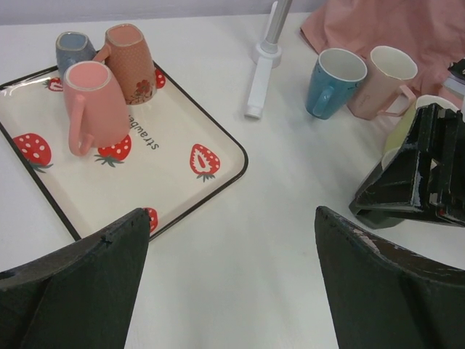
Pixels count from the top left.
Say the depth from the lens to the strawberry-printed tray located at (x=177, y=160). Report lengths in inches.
Looks like 18.7 inches.

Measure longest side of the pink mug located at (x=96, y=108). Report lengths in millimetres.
120 millimetres or so.

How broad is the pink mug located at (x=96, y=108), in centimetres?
My estimate is 7.5 centimetres.

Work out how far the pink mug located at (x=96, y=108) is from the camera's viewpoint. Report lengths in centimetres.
I'd estimate 40.9 centimetres.

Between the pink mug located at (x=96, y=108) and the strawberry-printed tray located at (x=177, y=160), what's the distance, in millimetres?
133 millimetres or so.

